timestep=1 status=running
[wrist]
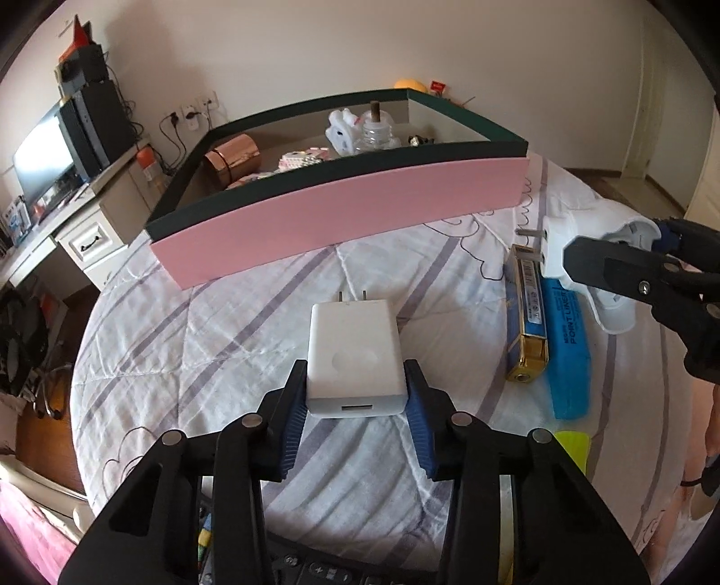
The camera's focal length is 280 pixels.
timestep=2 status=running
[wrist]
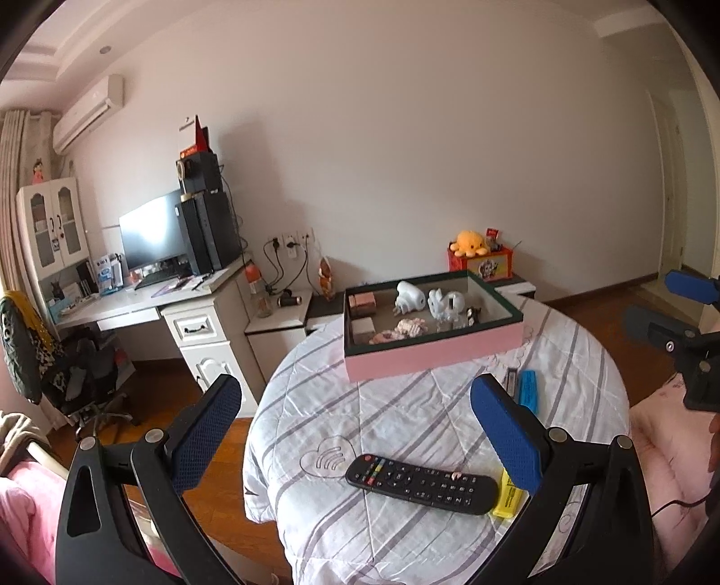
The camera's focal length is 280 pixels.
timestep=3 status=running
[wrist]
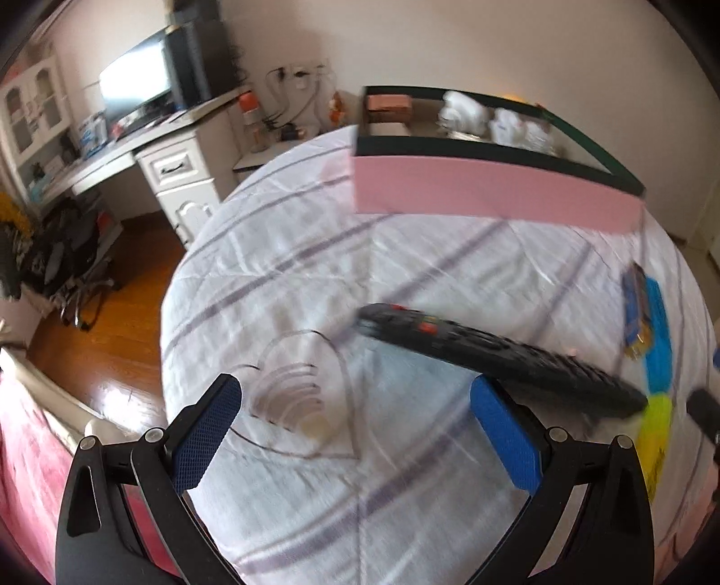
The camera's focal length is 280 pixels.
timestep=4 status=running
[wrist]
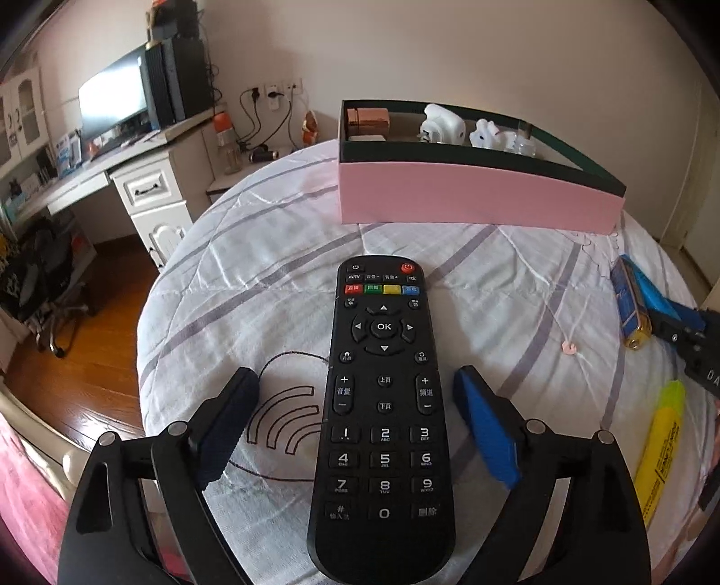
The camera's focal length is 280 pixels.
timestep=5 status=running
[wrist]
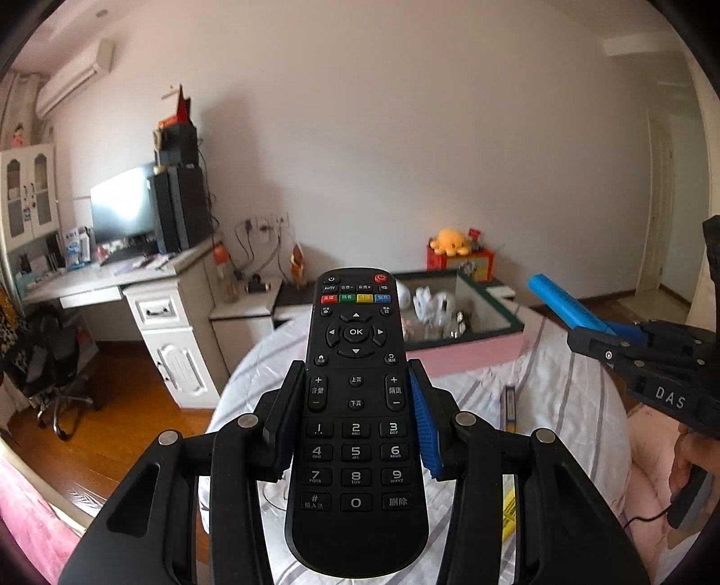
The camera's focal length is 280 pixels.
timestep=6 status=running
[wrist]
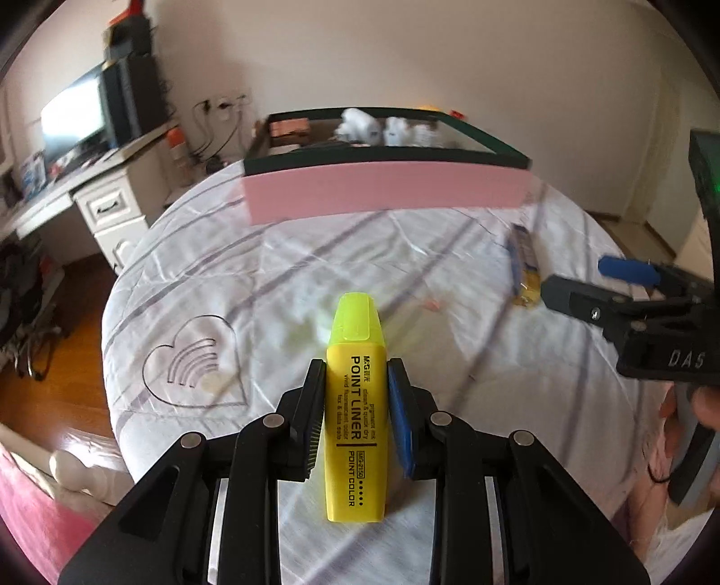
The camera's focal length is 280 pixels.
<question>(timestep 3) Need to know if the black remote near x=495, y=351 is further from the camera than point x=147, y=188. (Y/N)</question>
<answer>N</answer>
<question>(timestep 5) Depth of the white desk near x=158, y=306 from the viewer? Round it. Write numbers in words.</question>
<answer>Eighty-eight centimetres</answer>
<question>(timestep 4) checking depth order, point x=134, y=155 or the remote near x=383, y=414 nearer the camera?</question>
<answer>The remote near x=383, y=414</answer>
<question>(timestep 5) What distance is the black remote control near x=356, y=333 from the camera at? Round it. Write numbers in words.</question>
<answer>Twelve centimetres</answer>
